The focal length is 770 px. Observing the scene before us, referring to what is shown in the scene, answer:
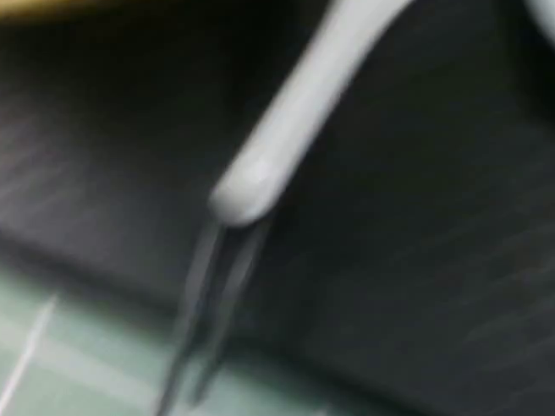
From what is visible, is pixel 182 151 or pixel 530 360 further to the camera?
pixel 182 151

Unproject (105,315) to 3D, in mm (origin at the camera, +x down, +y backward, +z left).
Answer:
(35, -257, 54)

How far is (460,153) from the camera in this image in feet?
0.799

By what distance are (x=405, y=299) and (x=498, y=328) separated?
30 mm

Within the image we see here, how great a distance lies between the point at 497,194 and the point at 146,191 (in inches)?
4.62

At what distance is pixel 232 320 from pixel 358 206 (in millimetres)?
54

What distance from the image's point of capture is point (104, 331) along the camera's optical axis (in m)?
0.260

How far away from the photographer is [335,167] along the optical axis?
0.254m

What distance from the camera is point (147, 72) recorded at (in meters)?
0.285

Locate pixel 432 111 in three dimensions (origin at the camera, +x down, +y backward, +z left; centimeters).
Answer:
(-3.2, -25.1, -5.1)

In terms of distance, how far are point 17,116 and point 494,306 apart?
18.1 cm

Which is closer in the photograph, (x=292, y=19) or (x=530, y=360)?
(x=530, y=360)

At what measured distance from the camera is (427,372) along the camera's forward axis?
224 mm

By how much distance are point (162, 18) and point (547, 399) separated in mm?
189

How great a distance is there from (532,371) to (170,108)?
151 millimetres

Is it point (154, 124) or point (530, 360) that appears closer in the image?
point (530, 360)

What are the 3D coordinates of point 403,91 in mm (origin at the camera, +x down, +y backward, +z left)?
(-39, -256, -42)

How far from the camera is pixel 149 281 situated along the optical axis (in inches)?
10.17

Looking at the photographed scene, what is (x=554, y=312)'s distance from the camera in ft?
0.721

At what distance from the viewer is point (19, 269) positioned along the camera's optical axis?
0.882ft

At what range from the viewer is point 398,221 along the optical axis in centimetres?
24.2
